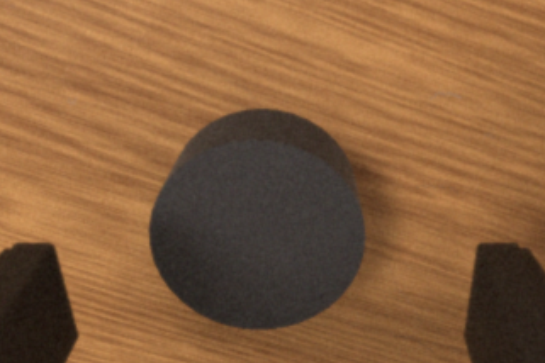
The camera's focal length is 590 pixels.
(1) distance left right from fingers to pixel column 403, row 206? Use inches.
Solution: For pixel column 403, row 206: 1.2 in right.
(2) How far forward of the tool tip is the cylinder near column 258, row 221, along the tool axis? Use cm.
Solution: About 2.8 cm along the axis.
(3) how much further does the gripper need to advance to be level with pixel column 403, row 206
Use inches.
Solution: 2.0 in forward.
